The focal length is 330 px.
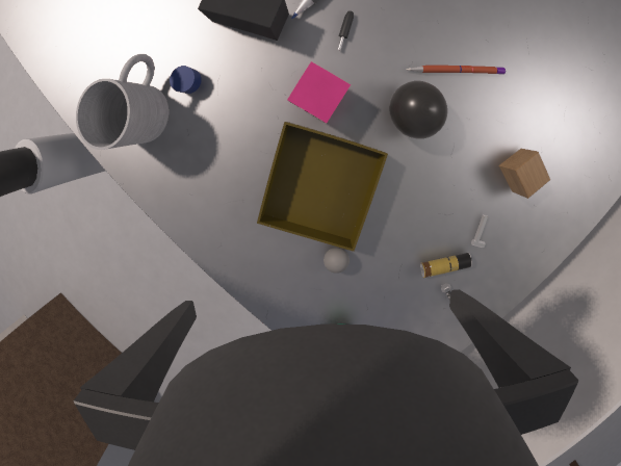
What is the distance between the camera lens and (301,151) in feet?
1.282

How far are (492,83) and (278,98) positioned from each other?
10.87 inches

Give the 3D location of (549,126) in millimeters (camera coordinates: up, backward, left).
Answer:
(149, -365, -335)

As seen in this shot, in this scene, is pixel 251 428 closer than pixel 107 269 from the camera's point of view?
Yes

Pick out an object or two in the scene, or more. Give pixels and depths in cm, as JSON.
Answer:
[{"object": "ball", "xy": [418, 109], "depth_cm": 31.1}, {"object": "battery", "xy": [445, 264], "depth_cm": 41.3}, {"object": "box", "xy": [244, 8], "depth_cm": 29.1}, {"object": "plug", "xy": [345, 27], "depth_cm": 33.4}, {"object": "cylinder", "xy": [185, 79], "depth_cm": 34.6}, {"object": "tray", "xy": [320, 186], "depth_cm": 40.3}]

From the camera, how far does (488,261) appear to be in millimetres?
431

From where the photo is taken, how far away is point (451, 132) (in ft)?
1.240

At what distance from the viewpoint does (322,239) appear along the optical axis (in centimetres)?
39.1

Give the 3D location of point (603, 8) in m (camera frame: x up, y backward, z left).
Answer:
(0.357, -0.291, -0.467)

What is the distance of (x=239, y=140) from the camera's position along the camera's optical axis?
15.42 inches

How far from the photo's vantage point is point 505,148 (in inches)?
14.94

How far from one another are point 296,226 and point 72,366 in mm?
1329

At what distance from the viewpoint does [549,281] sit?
1.939 ft

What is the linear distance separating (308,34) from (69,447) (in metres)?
1.440

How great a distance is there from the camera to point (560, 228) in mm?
410

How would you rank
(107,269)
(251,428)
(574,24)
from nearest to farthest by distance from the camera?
(251,428) → (574,24) → (107,269)

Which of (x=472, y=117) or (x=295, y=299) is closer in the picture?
(x=472, y=117)

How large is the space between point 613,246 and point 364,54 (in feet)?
2.069
